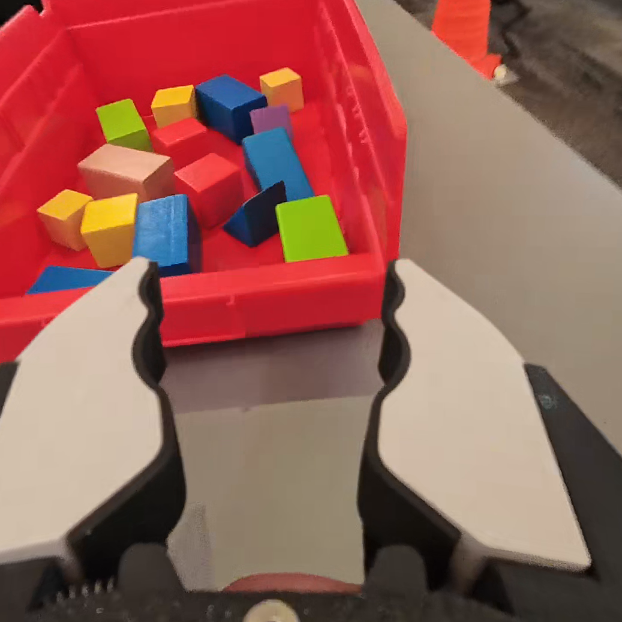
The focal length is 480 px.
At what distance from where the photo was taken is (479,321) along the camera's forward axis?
0.341ft

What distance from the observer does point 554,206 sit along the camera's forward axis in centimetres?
28.3

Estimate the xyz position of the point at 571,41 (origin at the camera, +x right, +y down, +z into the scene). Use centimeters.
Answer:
(105.2, -111.3, 203.4)

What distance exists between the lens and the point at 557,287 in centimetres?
24.2

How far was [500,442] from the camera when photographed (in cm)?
7.8

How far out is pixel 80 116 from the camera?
13.95 inches

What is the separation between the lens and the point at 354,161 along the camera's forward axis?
0.235 m

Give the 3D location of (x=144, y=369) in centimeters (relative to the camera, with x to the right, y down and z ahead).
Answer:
(-3.2, 1.1, 8.9)

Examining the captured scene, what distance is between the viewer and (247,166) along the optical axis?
0.322 meters

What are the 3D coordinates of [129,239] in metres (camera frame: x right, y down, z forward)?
(-0.103, -0.041, 0.263)

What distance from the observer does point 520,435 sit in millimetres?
79

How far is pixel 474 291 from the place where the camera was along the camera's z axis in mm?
245
